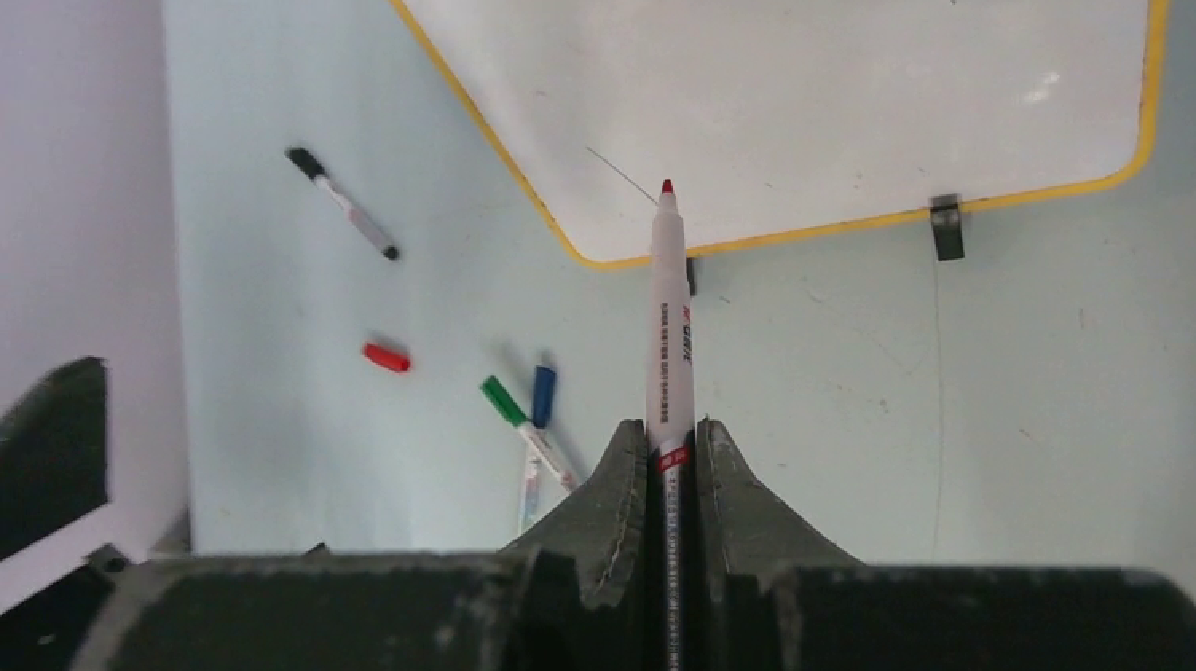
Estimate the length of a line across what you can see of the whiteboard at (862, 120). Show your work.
Actual size ≈ 30.8 cm
Endpoints: (476, 120), (1152, 120)
Apparent size = 1152 − 476 = 676 px
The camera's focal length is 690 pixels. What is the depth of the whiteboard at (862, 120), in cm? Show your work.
Distance = focal length × actual size / apparent size = 690 × 30.8 / 676 = 31.4 cm
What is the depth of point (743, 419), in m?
0.41
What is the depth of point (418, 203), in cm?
50.9
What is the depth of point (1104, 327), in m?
0.33
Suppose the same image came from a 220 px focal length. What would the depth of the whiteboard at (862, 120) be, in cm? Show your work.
Distance = focal length × actual size / apparent size = 220 × 30.8 / 676 = 10.0 cm
